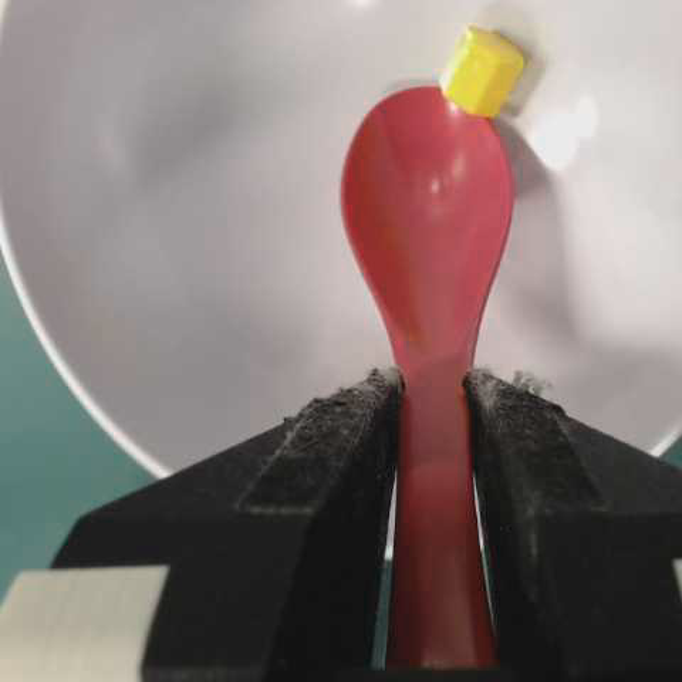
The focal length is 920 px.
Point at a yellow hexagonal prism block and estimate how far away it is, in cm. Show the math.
Location: (482, 68)
Edges: (465, 113), (502, 34)
Size in the image = √((502 − 465)² + (113 − 34)²) = 87 px
Physical size ≈ 1.9 cm
Distance from the camera = focal length × physical size ÷ size in the image = 920 × 1.9 ÷ 87 = 20.1 cm
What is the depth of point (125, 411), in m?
0.186
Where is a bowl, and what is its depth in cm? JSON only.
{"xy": [186, 213], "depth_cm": 21.3}
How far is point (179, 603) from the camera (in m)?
0.075
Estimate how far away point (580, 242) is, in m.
0.214
